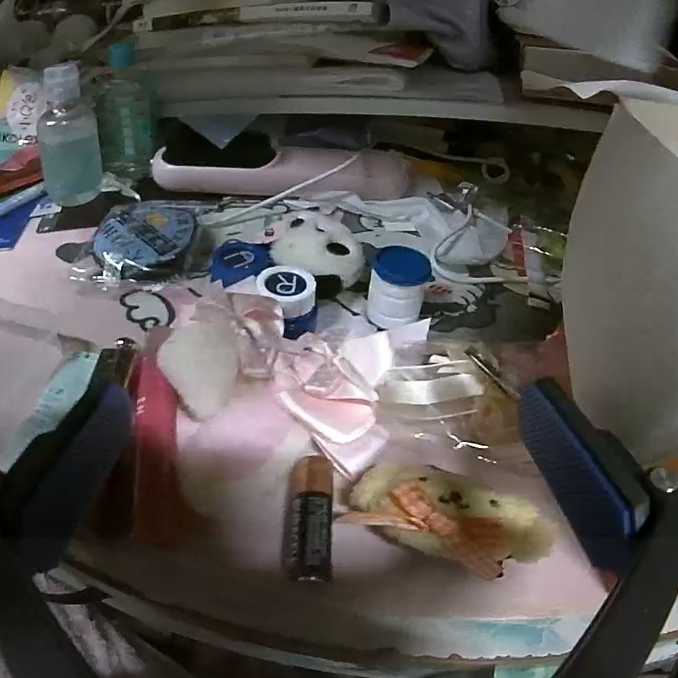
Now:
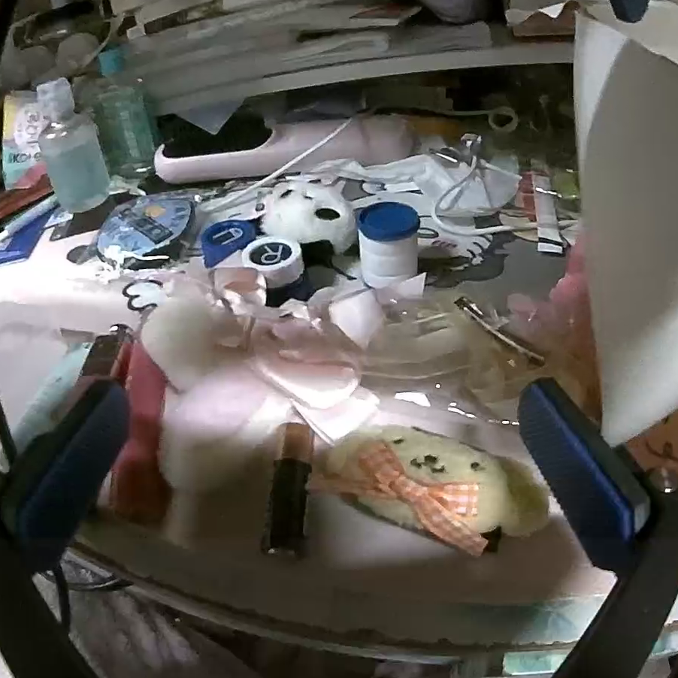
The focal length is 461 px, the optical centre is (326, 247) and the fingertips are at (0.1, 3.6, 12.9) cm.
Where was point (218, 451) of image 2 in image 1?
[242, 480]
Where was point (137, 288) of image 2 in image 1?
[135, 298]
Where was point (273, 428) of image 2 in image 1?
[296, 460]
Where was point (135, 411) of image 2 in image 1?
[150, 432]
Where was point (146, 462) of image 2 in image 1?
[164, 486]
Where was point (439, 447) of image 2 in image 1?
[461, 485]
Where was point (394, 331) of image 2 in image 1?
[407, 374]
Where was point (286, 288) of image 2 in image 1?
[298, 319]
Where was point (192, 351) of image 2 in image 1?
[217, 378]
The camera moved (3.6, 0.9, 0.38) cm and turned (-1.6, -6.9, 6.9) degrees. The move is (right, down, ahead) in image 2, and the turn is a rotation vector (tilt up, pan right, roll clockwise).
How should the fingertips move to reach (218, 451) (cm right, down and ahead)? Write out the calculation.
Match in image 1: (242, 480)
Lens distortion: noticeable, but triangulation still works here
Without the rotation = (242, 480) rotated by (1.6, 6.9, -6.9) degrees = (326, 467)
Parallax in x = 326 - 218 = 108 px
Pixels from centre = 326 - 326 = 0 px
Depth = (focal length * move right - pixels from centre * move ahead) / parallax = (461 * 3.6 - 0 * 0.38) / 108 = (1659.6 - 0) / 108 = 1659.6 / 108 = 15.4 cm
Right of the camera ~ -4.0 cm
Down from the camera ~ 7.5 cm
From the fingertips = (right, down, depth) - fingertips = (-4.0, 7.5, 15.4) - (0.1, 3.6, 12.9) = (-4.1, 3.9, 2.5) cm
Between the fingers? no
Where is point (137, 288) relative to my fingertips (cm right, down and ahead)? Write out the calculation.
Match in image 1: (135, 298)
Lens distortion: small
Without the rotation = (135, 298) rotated by (1.6, 6.9, -6.9) degrees = (204, 302)
Parallax in x = 204 - 137 = 67 px
Pixels from centre = 204 - 326 = -122 px
Depth = (focal length * move right - pixels from centre * move ahead) / parallax = (461 * 3.6 - (-122) * 0.38) / 67 = (1659.6 - (-46.36)) / 67 = 1705.96 / 67 = 25.5 cm
Right of the camera ~ -11.2 cm
Down from the camera ~ 2.4 cm
From the fingertips = (right, down, depth) - fingertips = (-11.2, 2.4, 25.5) - (0.1, 3.6, 12.9) = (-11.3, -1.2, 12.6) cm
Between the fingers? no
